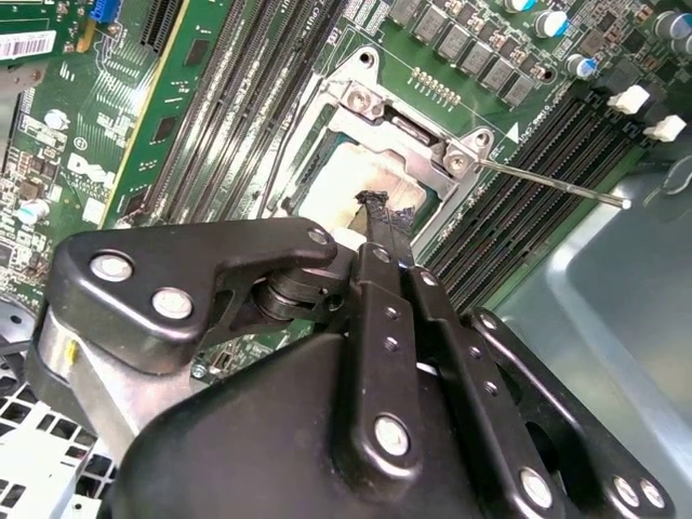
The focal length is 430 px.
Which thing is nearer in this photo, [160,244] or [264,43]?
[160,244]

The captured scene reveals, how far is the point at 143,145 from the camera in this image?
148 mm

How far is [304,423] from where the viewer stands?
0.212ft

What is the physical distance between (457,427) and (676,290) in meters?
0.12

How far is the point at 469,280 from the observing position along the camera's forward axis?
20.5 centimetres

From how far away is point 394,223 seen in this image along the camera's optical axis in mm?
159

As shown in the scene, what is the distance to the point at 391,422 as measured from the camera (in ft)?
0.21

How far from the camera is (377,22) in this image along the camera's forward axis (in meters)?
0.15

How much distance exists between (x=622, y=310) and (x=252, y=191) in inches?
5.99

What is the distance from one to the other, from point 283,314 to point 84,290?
0.05m

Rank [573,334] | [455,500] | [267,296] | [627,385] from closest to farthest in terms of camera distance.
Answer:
[455,500]
[267,296]
[627,385]
[573,334]

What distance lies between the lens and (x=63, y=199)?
0.611ft

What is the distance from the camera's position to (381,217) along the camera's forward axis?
0.16 metres

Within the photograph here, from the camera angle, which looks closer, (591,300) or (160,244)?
(160,244)

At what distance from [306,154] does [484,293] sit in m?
0.11

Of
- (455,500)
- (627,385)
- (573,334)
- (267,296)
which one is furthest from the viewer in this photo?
(573,334)

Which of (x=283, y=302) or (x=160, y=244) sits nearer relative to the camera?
(x=160, y=244)

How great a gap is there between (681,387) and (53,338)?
0.16 meters

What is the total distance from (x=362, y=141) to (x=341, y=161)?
0.01 meters

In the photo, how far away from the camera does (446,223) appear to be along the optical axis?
190mm

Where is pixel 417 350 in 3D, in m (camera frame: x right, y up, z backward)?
(0.018, -0.023, -0.106)

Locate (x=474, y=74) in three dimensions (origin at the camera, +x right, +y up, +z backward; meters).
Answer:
(0.048, 0.067, -0.157)

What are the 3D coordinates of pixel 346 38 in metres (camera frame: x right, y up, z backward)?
(0.001, 0.079, -0.154)
